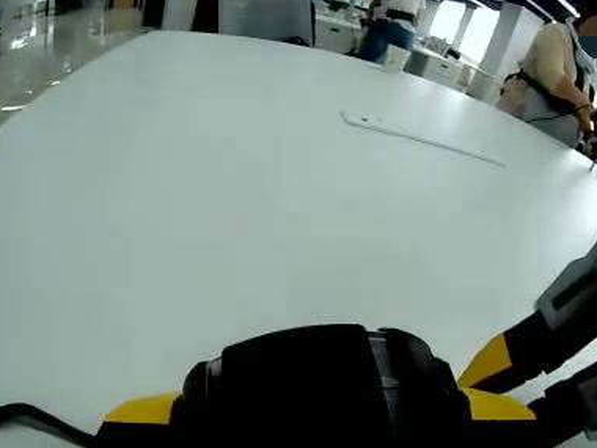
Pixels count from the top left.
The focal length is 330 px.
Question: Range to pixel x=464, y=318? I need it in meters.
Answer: 0.211m

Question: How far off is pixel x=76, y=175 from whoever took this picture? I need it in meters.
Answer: 0.238m

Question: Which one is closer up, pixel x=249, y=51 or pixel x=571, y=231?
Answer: Pixel x=571, y=231

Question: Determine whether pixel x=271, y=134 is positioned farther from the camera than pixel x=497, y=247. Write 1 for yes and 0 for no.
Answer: 1

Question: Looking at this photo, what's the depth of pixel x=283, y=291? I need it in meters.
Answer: 0.198m

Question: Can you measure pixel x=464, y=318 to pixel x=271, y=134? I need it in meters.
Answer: 0.274m

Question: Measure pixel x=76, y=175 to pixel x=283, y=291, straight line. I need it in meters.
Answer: 0.206m

